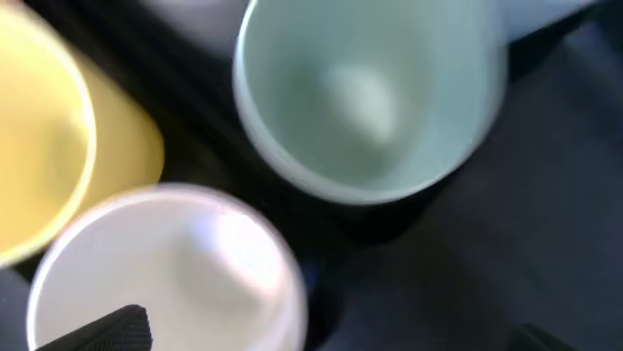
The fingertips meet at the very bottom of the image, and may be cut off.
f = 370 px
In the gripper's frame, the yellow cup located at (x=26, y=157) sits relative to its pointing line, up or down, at 1.9 centimetres up.
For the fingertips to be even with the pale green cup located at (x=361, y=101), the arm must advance 12.1 centimetres.
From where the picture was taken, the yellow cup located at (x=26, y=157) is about 16.1 centimetres away.
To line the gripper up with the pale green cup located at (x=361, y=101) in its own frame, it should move 1.5 centimetres to the right and 3.4 centimetres up.
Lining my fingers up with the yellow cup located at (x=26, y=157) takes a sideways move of 13.5 centimetres to the left.
